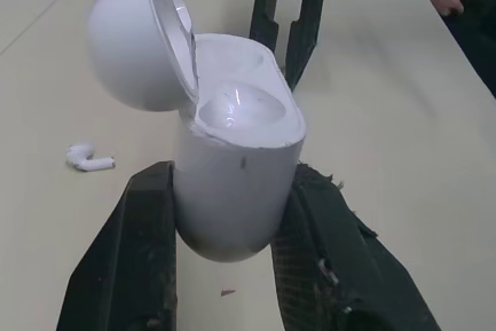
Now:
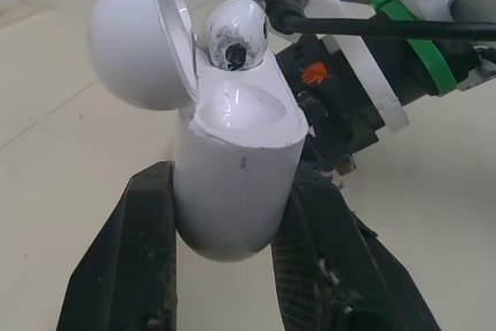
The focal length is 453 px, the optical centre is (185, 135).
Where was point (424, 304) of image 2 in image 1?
on the gripper
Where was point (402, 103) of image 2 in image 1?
hidden
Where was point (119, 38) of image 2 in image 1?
moved
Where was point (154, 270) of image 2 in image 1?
on the gripper
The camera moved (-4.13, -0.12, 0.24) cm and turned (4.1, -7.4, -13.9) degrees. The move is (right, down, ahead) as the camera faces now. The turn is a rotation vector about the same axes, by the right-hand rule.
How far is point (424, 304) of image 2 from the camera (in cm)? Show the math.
Same point in image 1: it moves with the camera, so can't triangulate
Estimated depth ≈ 6.2 cm
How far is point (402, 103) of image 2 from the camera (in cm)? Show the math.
Same point in image 1: hidden, so can't triangulate
Estimated depth ≈ 20.8 cm
